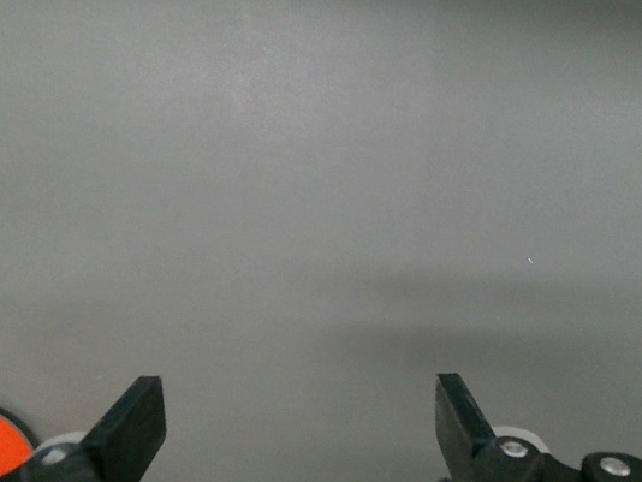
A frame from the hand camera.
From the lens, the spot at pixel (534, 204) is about 52.9 cm away.
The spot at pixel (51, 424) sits 62.0 cm from the camera.
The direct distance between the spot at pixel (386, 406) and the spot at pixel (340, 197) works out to 26.8 cm.
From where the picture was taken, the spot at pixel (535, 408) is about 57.3 cm away.
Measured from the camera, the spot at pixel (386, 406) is 58.5 cm away.
